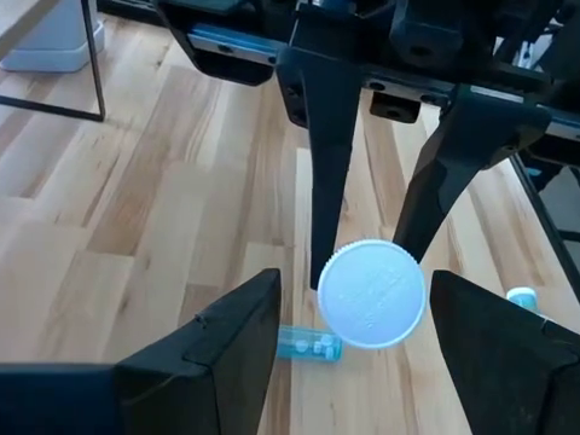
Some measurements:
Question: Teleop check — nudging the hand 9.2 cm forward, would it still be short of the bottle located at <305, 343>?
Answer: yes

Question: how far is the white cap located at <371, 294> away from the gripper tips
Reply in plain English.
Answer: Close to 1.7 cm.

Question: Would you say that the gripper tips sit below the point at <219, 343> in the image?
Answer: No.

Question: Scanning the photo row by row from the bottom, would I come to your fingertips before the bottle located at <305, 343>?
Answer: No.

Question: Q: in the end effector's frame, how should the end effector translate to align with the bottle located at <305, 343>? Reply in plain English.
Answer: It needs 2.8 cm left and 13.4 cm down.

